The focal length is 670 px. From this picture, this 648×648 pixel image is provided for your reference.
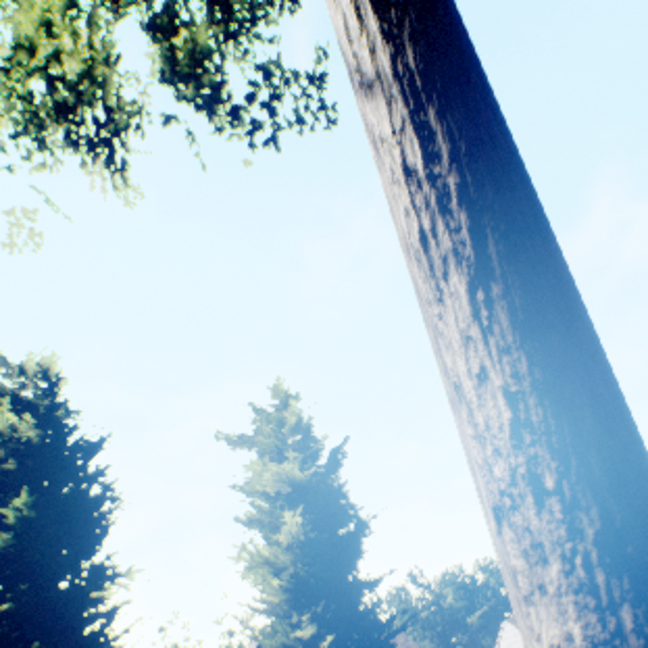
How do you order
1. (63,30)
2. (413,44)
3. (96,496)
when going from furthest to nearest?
(96,496) → (63,30) → (413,44)

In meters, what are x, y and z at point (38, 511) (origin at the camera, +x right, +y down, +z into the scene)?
(-5.22, 3.54, 12.54)

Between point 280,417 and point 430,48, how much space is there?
1626 cm

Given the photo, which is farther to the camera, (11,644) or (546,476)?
(11,644)

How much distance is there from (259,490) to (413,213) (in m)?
15.6

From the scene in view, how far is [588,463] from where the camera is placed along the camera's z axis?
185 centimetres

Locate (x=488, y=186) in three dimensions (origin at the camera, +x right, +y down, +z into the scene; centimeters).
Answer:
(58, -46, 240)

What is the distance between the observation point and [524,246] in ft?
7.44

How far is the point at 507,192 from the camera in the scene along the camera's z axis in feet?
7.90

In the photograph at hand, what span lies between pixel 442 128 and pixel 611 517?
152cm

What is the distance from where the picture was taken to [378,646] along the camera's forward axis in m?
14.0

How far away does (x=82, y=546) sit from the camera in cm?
1318

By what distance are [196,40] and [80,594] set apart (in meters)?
9.54

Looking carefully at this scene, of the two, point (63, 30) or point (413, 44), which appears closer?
point (413, 44)

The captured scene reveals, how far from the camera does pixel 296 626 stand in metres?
15.4

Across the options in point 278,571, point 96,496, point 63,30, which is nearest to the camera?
point 63,30

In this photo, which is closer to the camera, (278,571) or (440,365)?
(440,365)

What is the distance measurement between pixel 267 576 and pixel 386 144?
45.8 ft

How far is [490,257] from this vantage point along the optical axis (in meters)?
2.26

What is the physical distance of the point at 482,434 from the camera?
6.74 feet

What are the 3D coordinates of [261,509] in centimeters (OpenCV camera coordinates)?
(-161, 492, 1717)

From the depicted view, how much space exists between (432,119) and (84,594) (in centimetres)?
1222

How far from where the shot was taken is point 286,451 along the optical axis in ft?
56.6
